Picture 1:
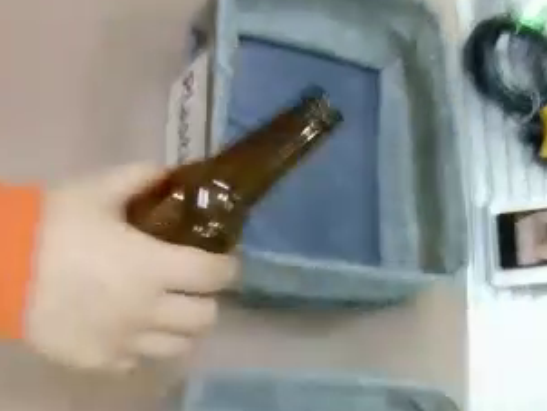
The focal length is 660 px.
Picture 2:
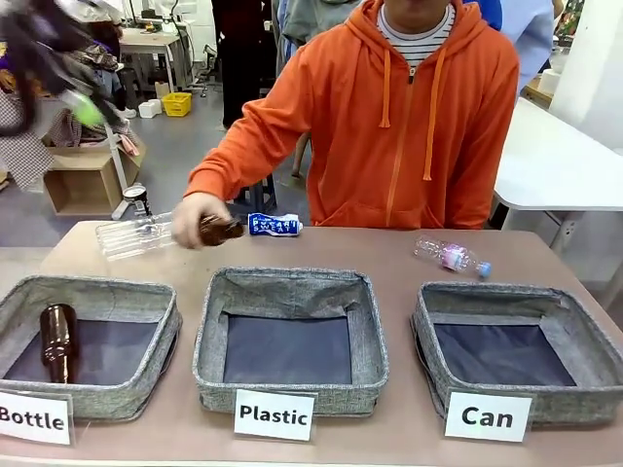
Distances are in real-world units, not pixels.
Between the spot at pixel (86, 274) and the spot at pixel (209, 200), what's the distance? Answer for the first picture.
About 71 mm
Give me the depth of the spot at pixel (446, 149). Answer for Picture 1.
About 556 mm
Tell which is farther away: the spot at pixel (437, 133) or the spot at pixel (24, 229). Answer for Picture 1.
The spot at pixel (437, 133)
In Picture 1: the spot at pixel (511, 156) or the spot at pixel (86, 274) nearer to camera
The spot at pixel (86, 274)
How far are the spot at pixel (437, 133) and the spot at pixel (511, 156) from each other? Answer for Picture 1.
About 315 mm
